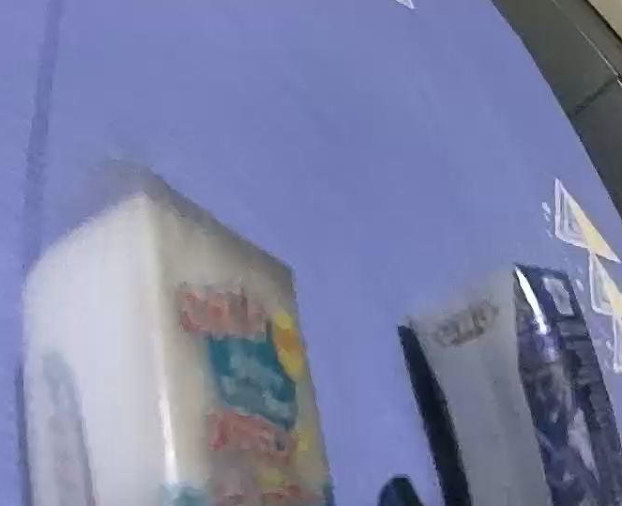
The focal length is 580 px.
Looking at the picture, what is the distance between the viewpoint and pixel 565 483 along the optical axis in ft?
0.47

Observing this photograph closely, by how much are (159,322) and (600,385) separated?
143mm

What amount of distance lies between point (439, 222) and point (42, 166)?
16.4 cm

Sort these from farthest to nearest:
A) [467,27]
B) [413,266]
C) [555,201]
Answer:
[467,27] > [555,201] > [413,266]

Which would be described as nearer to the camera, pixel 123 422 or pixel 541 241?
pixel 123 422

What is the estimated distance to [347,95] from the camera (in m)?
0.26

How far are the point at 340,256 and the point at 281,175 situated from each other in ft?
0.12

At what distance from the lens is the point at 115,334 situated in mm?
85

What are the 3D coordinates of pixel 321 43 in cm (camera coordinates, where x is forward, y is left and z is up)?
(27.9, -0.7, 10.6)

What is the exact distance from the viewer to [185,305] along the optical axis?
91 millimetres

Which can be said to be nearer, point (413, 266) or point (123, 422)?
point (123, 422)

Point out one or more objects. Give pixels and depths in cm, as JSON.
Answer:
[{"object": "plastic-wrapped tissue pack", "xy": [186, 471], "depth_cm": 7.7}]

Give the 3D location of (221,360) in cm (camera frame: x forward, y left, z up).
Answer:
(9.4, 1.5, -1.8)

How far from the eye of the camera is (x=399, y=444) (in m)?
0.17

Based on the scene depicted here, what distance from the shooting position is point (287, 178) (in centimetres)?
20.4

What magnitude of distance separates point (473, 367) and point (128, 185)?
11.5 cm

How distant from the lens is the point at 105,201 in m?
0.15

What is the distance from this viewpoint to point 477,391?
0.16 meters
